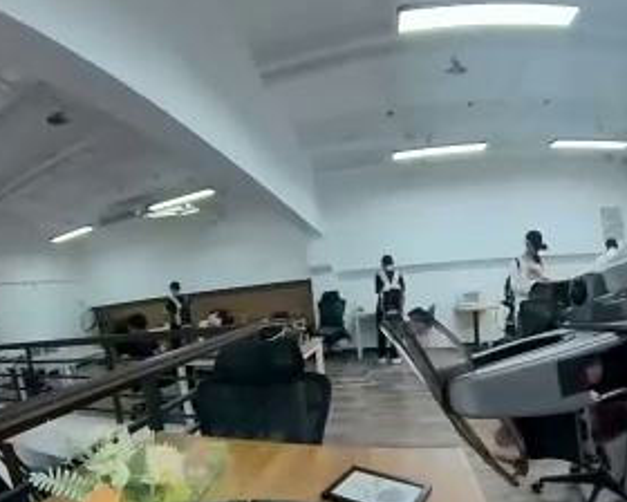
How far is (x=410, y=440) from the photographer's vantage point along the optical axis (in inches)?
99.84

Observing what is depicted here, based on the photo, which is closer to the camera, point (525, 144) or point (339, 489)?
point (339, 489)

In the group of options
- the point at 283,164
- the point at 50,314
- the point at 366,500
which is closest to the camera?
the point at 366,500

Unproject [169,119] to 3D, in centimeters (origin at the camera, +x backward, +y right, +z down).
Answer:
(-168.8, -72.0, -72.1)

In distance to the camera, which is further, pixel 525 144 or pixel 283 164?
pixel 525 144

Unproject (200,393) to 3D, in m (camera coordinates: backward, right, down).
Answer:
(-1.186, -0.436, 0.551)

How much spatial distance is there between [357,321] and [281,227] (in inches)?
84.14

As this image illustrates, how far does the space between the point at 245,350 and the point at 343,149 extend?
184.09 inches

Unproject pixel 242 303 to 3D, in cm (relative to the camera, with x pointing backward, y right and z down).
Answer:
(-598.7, -126.2, 92.9)

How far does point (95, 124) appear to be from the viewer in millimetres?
3523

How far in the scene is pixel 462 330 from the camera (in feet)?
18.622

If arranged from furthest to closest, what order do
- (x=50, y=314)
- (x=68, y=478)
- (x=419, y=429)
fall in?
(x=50, y=314), (x=419, y=429), (x=68, y=478)

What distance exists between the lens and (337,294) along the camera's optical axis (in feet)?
19.696

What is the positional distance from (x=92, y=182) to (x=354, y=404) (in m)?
5.160

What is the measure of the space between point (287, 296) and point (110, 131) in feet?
12.613

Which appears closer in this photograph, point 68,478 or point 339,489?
point 68,478

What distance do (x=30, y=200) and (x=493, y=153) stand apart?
791.0 centimetres

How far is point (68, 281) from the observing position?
572.5 cm

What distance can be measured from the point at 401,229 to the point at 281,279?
2.240 m

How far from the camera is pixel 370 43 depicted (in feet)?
11.075

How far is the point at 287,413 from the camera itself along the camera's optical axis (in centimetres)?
113.9

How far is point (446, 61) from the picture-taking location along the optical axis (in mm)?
3831

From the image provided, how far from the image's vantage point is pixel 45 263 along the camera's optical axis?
5.494 meters
